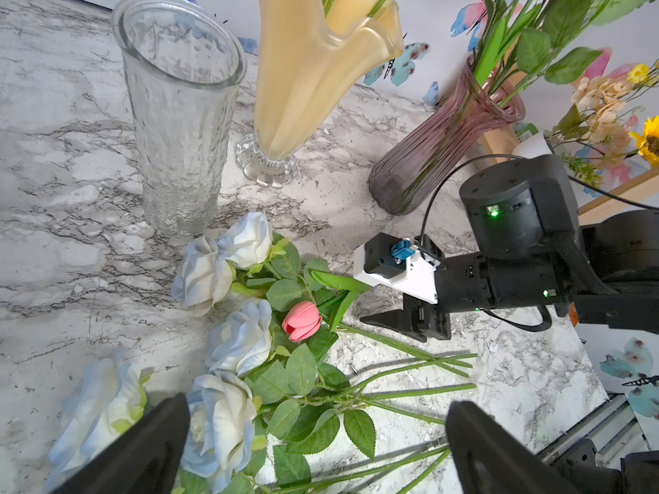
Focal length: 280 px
### open gripper how much for the pink tulip bud at x=303, y=319?
Approx. 3.9 centimeters

### Tell me how far into the scene the thin green stem at x=414, y=482 sits, measured from the camera.
Approx. 31.4 centimeters

### Work out how far the purple vase at x=417, y=165 is from the camera's viewpoint.
Approx. 39.5 centimeters

